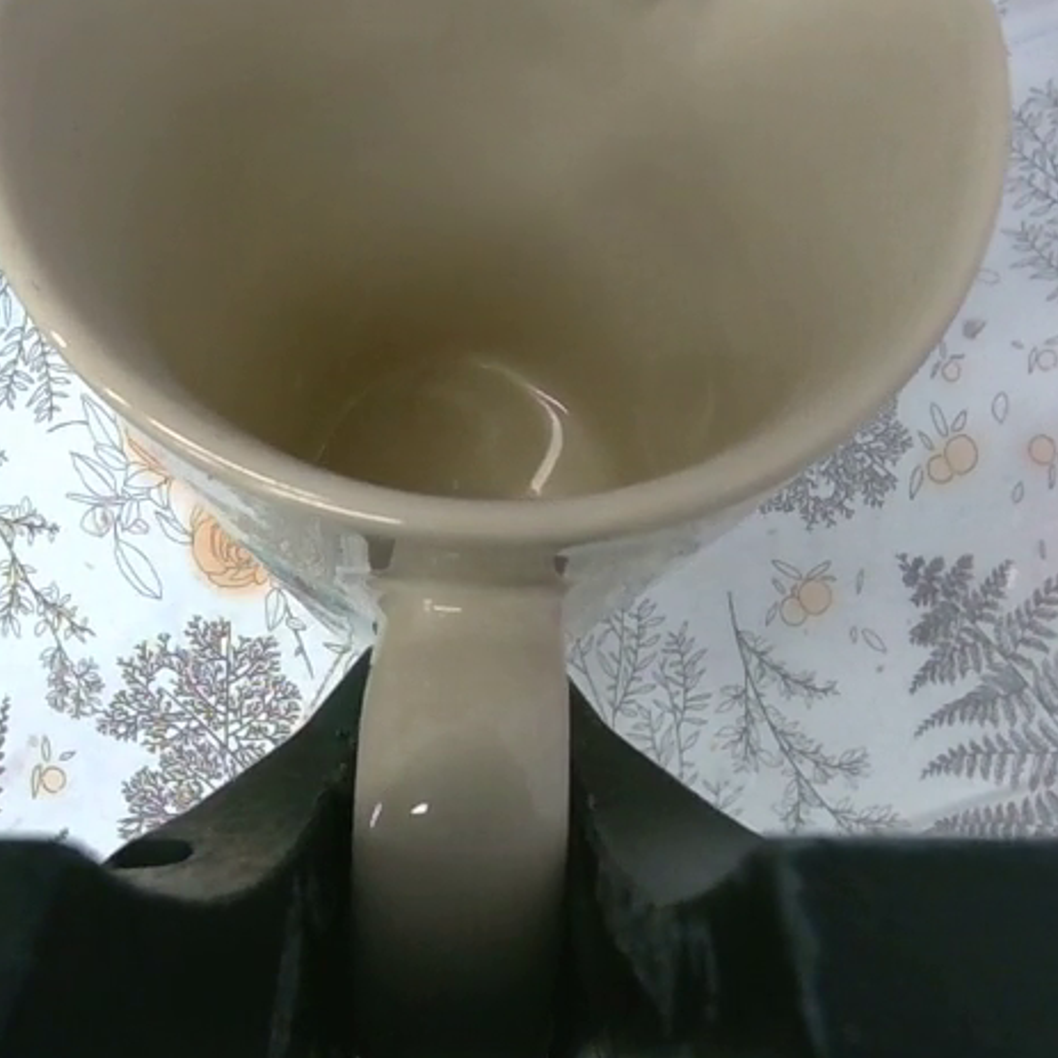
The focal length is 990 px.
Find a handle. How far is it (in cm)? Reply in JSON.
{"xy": [465, 704], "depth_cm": 8.5}
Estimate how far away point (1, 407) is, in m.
0.293
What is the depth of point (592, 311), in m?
0.163
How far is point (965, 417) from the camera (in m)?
0.289
